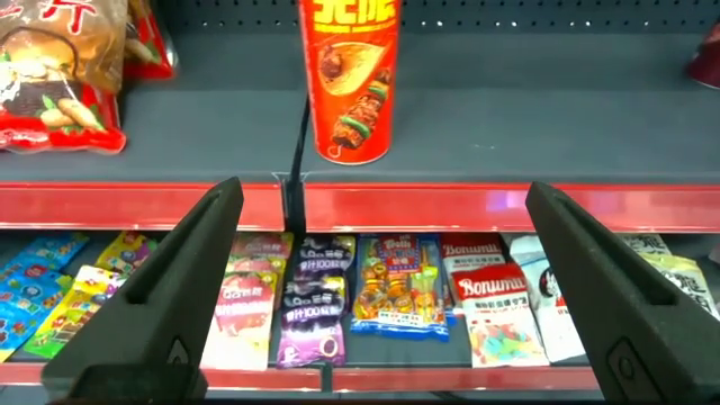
Prompt: Quick one: depth of the spot at 73,161 in cm? Answer in JSON.
Response: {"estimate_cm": 32.0}

Prompt: The spot at 230,387 is further than the spot at 612,99 by how much in cm? Answer in JSON.
Response: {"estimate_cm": 21.9}

Prompt: quick q: the spot at 518,278 under 130 cm from the cam? Answer in JSON.
Response: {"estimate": true}

Prompt: Looking at this photo, is the spot at 33,113 or the spot at 518,354 farther from where the picture was taken? Answer in JSON.
Response: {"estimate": "spot at 518,354"}

Prompt: How far does the spot at 358,174 lie from the point of view of this shot in cm? Answer in JSON.
Response: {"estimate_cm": 29.6}

